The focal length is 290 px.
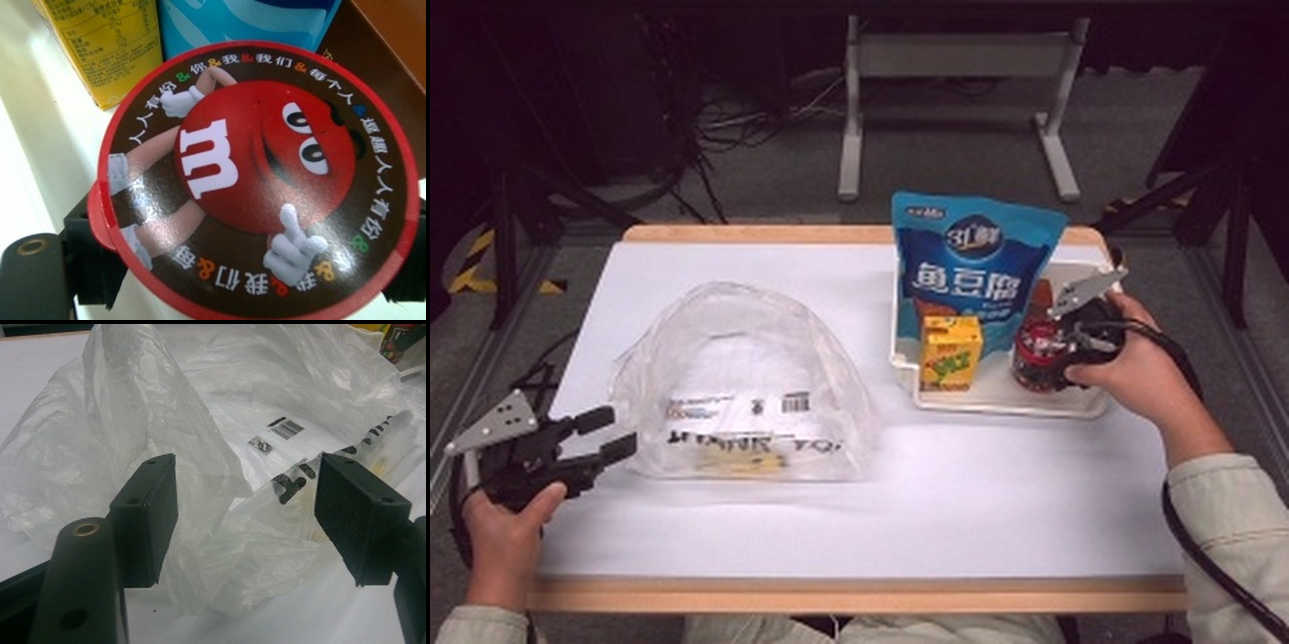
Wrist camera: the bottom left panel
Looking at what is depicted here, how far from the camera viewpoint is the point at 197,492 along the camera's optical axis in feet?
0.418

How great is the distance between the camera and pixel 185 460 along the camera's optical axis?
0.422ft

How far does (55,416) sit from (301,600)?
18.3cm

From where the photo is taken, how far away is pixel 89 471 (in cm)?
18.4

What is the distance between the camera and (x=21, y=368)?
303 millimetres

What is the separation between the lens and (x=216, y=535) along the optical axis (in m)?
0.127

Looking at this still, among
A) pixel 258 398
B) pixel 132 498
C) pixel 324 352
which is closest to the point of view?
pixel 132 498

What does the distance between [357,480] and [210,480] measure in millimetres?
63

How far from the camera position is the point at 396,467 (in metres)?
0.205

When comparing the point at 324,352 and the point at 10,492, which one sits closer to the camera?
the point at 10,492

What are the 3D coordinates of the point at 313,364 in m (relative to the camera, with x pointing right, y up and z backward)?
(0.097, 0.115, -0.274)

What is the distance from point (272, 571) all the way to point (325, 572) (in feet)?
0.226

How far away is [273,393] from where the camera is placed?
1.031ft

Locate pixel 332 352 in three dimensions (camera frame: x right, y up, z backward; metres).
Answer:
(0.113, 0.124, -0.267)

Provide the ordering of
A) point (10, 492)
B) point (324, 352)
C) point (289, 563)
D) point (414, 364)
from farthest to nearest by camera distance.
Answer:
point (414, 364), point (324, 352), point (10, 492), point (289, 563)

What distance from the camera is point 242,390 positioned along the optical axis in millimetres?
325

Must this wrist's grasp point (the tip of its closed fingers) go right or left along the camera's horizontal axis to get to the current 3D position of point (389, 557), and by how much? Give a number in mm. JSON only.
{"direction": "right", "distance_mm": 32}

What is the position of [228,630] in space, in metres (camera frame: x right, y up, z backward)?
(0.008, -0.075, -0.147)

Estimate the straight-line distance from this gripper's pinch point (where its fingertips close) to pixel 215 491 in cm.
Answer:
2.4

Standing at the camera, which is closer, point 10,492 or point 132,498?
point 132,498

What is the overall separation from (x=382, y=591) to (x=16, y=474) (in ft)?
0.751

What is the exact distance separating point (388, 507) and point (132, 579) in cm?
7.1

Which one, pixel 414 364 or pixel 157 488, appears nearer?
pixel 157 488

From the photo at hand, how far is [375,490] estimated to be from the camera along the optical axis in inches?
3.09

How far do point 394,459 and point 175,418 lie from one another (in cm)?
17.0

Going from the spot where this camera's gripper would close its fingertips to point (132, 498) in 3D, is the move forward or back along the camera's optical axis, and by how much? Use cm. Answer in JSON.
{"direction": "back", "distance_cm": 3.2}

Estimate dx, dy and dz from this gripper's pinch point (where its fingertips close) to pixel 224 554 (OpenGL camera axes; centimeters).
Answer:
(-1.1, -2.8, -1.2)
